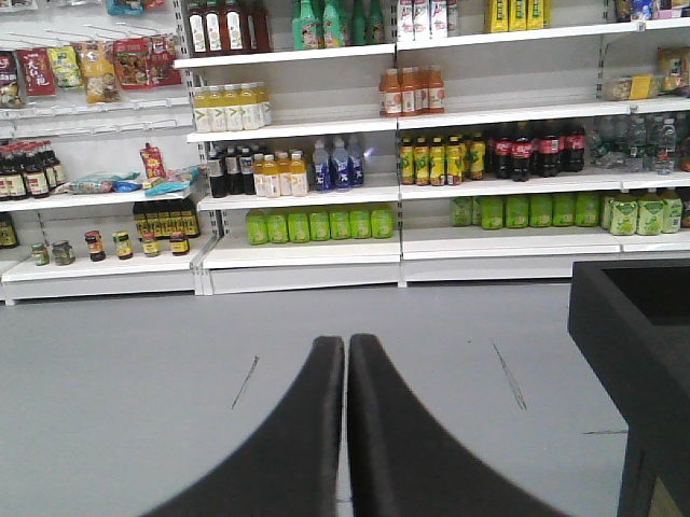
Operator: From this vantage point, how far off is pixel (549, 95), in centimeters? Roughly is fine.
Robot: 234 cm or so.
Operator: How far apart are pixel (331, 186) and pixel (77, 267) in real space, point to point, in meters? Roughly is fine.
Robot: About 1.20 m, straight-line.
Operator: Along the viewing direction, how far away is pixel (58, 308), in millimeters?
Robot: Pixel (58, 308) sits about 2361 mm away.
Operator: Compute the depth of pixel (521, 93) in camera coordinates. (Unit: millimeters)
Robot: Looks like 2342 mm.
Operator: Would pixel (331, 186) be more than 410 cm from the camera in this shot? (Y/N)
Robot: N.
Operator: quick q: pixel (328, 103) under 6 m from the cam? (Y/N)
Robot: Y.
